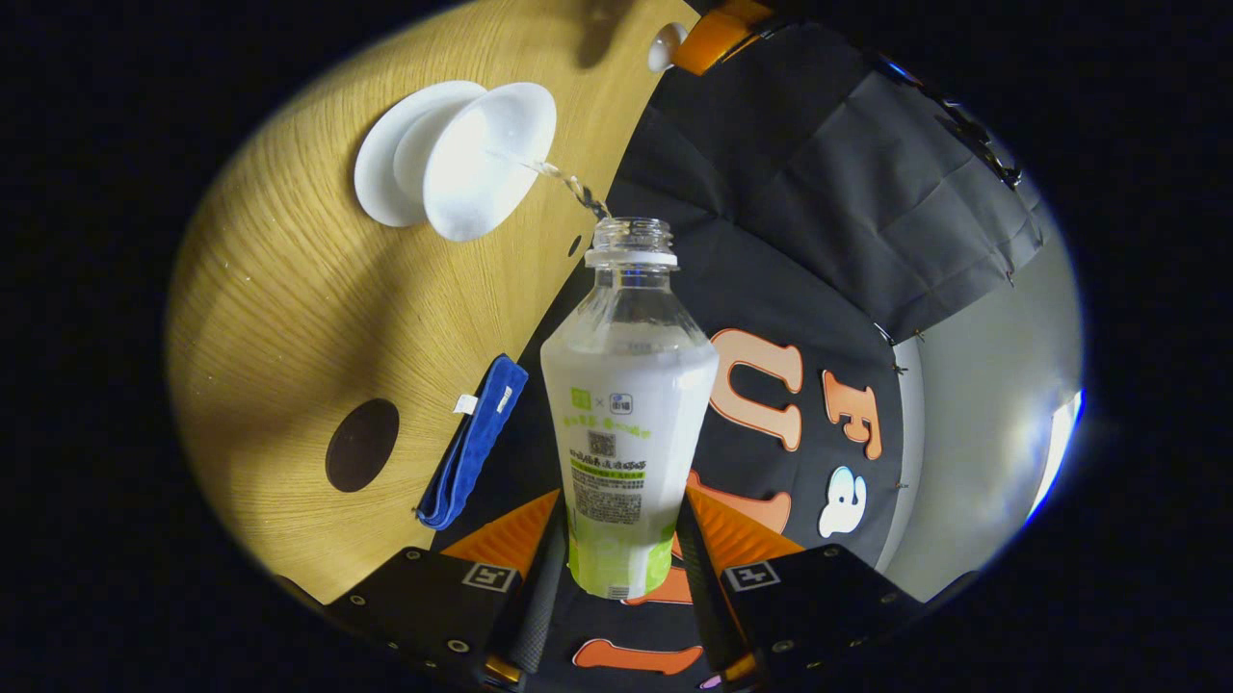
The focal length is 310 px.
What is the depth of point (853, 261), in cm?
72.7
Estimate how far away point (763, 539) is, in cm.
8.1
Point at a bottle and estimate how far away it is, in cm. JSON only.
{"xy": [627, 354], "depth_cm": 7.9}
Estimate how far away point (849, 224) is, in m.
0.651
